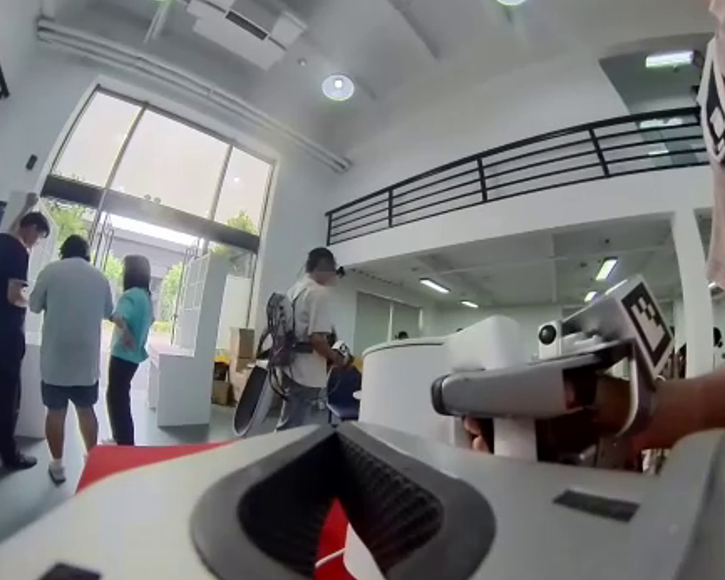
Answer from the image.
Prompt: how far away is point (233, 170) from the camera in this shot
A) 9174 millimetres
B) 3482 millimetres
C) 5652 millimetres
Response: B

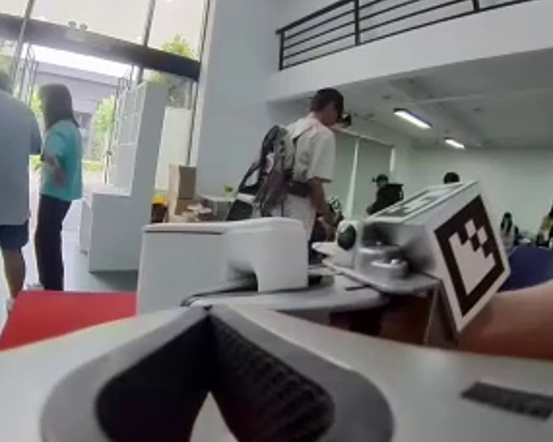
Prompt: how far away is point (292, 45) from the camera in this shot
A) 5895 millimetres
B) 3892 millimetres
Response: B

